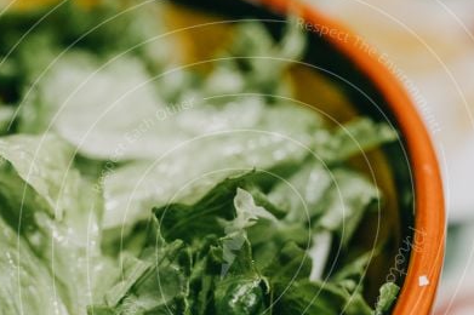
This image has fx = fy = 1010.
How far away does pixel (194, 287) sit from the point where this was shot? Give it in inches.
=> about 10.5 in
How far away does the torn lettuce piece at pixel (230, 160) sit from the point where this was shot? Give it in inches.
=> about 11.7 in
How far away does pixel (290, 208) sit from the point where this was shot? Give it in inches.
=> about 11.3 in
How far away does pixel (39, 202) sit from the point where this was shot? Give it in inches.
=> about 10.8 in
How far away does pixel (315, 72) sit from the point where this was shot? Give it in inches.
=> about 11.8 in
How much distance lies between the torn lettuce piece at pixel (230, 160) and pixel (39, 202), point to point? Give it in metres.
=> about 0.058 m
